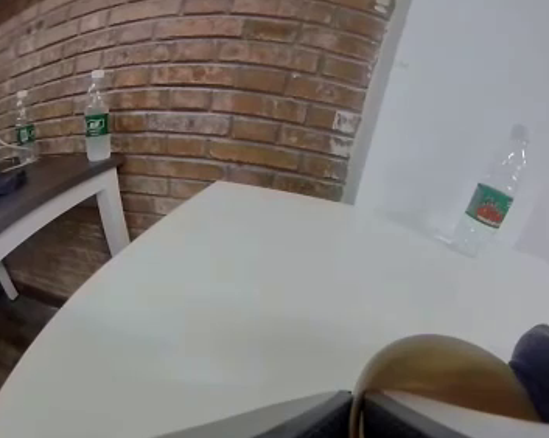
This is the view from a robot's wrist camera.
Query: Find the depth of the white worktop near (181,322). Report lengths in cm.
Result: Estimated at 16.2 centimeters.
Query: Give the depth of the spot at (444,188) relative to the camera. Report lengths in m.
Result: The depth is 0.364 meters.
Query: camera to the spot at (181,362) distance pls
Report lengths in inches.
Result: The spot at (181,362) sits about 5.2 inches away.
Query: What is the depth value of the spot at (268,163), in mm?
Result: Maybe 606 millimeters.
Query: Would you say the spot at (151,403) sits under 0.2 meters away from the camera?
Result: yep
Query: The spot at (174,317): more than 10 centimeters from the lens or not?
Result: yep
